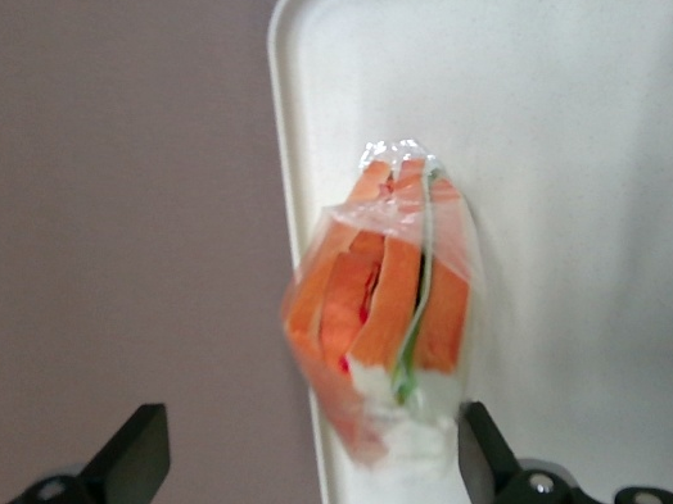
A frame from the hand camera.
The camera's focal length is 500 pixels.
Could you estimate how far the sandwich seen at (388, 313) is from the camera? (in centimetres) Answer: 14.3 centimetres.
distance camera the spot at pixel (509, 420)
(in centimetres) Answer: 22.8 centimetres.
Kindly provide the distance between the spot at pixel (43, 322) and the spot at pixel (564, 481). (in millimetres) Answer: 280 millimetres.
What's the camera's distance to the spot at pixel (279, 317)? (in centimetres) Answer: 24.7 centimetres.
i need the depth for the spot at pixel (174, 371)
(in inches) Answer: 10.5 inches.
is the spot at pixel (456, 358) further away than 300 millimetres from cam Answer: No.
